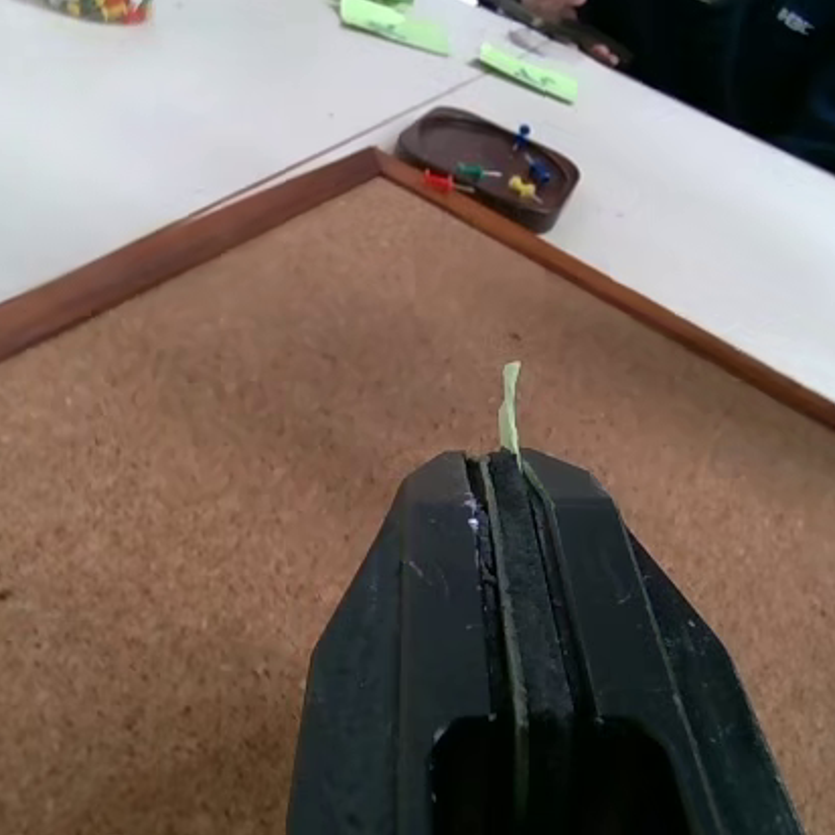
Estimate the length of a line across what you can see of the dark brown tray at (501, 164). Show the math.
Real span ≈ 9.3 cm
Opposite edges: (415, 120), (568, 199)
Apparent span = sqrt((568 - 415)^2 + (199 - 120)^2) = 172 px
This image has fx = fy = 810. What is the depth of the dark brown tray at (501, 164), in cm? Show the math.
Depth = focal length * real span / apparent span = 810 * 9.3 / 172 = 43.8 cm
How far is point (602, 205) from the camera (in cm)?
44.5
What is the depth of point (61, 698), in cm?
15.0
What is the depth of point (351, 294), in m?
0.284
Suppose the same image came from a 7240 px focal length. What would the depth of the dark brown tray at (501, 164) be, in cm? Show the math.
Depth = focal length * real span / apparent span = 7240 * 9.3 / 172 = 391.5 cm
